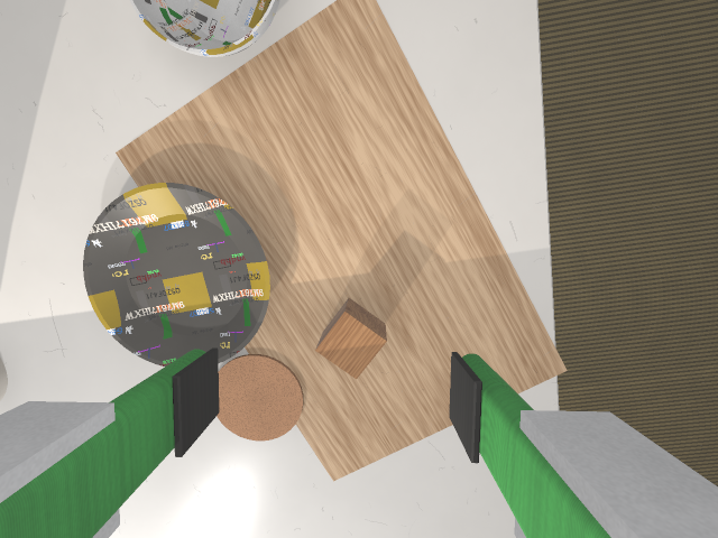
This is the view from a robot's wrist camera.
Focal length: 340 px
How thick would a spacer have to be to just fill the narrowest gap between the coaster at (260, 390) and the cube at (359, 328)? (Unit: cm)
5

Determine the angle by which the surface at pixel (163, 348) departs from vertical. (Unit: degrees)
54

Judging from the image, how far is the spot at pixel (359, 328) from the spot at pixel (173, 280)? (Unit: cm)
19

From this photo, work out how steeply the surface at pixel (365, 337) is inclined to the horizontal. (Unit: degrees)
0

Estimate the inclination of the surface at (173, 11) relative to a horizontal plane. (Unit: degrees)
49

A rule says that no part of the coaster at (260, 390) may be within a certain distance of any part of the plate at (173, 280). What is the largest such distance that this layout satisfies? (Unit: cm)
2

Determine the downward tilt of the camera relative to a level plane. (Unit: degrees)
79

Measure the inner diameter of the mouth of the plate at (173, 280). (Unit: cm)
17

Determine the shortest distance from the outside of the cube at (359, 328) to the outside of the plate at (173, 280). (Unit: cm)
5

